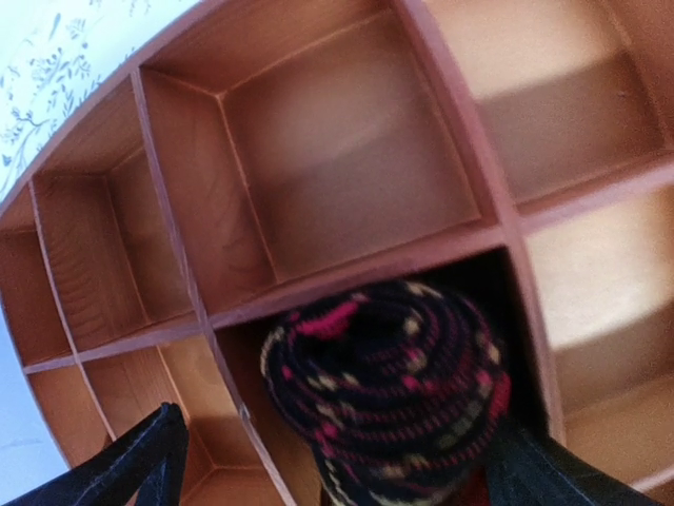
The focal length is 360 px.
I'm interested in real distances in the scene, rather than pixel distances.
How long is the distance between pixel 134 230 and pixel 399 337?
0.152m

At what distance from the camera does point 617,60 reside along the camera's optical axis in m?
0.092

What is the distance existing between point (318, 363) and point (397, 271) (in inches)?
1.03

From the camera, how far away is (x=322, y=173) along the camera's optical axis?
133mm

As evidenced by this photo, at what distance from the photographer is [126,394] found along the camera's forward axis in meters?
0.138

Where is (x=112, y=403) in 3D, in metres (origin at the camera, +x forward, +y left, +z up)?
(0.129, 0.098, -0.069)

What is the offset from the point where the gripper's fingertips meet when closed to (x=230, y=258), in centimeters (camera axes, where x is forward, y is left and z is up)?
(2.2, 3.5, 4.8)

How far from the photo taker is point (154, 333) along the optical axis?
107mm

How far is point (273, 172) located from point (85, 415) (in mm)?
190

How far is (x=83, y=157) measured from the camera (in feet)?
0.441

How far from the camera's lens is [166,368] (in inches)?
6.52

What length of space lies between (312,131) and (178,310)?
0.102m

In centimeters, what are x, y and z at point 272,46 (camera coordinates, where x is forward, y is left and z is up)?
(11.9, 2.3, 7.5)

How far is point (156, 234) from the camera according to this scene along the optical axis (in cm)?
15.8

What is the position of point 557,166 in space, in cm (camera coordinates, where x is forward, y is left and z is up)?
(10.7, -7.8, 2.9)

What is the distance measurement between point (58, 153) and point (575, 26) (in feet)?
0.703

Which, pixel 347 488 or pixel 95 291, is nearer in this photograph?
pixel 347 488

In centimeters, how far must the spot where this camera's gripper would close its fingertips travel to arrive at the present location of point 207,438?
11.0

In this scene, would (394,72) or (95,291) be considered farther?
(95,291)

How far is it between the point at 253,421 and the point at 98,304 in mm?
100

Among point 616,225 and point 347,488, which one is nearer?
point 347,488

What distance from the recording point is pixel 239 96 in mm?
138

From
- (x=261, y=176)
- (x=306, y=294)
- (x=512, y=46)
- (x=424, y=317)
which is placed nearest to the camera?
(x=424, y=317)

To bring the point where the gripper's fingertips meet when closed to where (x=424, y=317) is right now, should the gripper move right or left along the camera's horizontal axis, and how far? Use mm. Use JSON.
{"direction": "right", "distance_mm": 16}

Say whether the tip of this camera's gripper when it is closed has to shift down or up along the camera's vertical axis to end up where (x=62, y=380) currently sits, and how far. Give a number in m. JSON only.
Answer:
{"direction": "down", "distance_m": 0.029}

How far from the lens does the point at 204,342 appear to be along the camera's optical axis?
0.512ft

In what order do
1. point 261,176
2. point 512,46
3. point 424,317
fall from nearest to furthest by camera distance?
point 424,317
point 512,46
point 261,176
